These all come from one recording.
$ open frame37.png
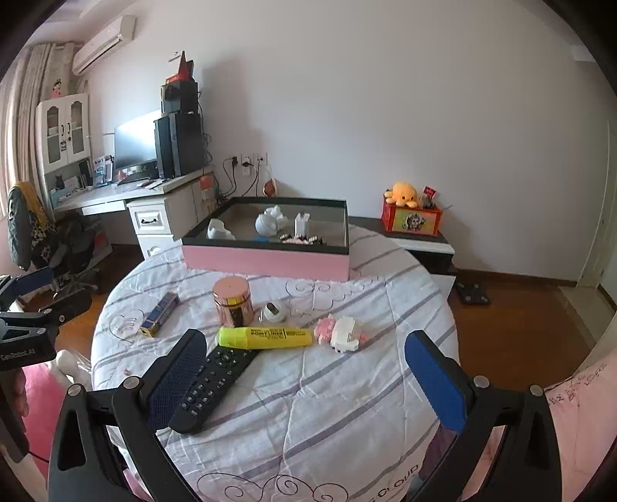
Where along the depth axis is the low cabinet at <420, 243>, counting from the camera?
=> Approximately 116.0 cm
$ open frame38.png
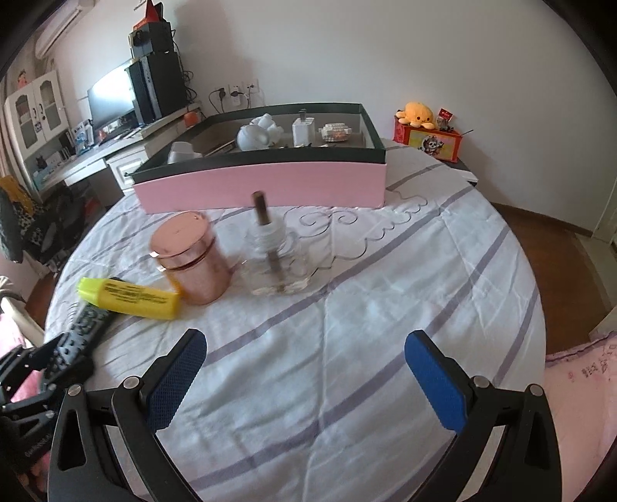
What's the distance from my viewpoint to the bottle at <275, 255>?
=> Approximately 14.2 cm
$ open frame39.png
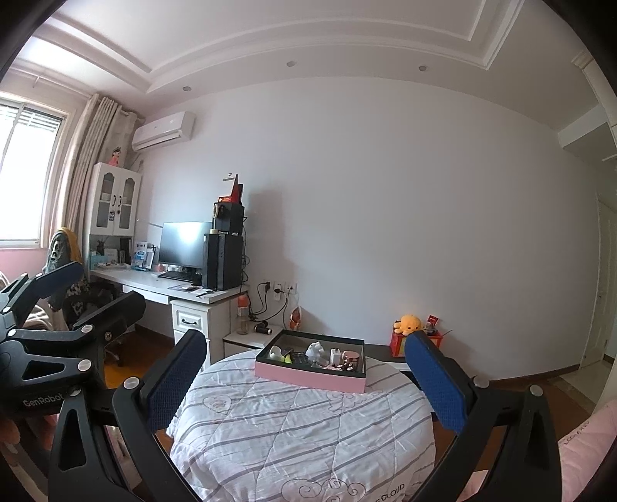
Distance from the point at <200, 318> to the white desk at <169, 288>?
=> Approximately 34.1 cm
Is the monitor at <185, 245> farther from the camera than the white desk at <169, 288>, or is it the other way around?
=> The monitor
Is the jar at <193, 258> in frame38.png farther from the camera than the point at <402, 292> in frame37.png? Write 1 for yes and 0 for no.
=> 0
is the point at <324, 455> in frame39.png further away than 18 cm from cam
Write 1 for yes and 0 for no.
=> 1
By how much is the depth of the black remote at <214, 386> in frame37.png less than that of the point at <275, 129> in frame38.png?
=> 10.6 cm
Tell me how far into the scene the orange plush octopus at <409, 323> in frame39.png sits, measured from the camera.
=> Approximately 137.3 cm
